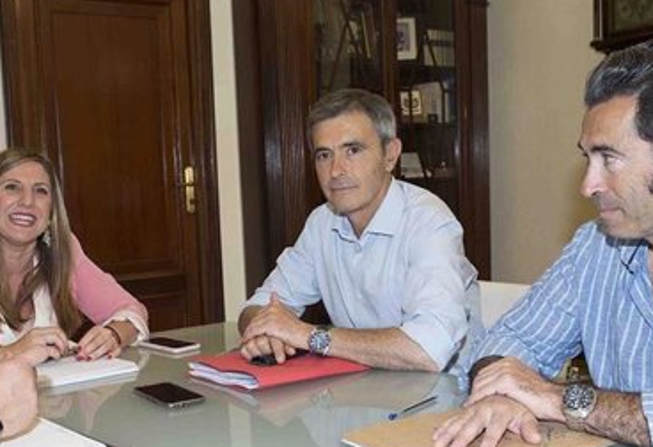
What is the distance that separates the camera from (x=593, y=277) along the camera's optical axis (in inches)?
62.7

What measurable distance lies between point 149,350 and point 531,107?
2975 mm

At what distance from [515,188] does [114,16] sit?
2183 millimetres

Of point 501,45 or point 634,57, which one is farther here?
point 501,45

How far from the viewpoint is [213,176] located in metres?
3.83

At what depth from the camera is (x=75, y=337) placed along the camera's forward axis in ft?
7.94

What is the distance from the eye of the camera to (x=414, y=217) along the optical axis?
216cm

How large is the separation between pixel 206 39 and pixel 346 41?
63cm

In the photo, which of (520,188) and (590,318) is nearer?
(590,318)

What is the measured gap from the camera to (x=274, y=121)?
367cm

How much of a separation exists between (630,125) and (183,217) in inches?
104

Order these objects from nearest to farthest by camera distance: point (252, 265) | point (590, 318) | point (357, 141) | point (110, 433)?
point (110, 433) → point (590, 318) → point (357, 141) → point (252, 265)

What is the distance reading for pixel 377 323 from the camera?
2.28m

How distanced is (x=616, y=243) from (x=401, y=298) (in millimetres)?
674

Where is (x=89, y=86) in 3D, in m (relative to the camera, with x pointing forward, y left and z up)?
(3.53, 0.99, 0.58)

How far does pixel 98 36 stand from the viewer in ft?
11.7

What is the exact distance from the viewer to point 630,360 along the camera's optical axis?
1518 mm

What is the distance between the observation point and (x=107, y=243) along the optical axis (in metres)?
3.58

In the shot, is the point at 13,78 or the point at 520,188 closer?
the point at 13,78

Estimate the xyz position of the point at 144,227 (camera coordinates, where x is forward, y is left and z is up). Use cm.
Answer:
(369, 80, -2)

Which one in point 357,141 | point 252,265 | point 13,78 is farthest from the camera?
point 252,265

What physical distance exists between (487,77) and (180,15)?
160 centimetres

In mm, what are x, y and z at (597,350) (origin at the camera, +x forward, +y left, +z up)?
(1595, -489, -233)
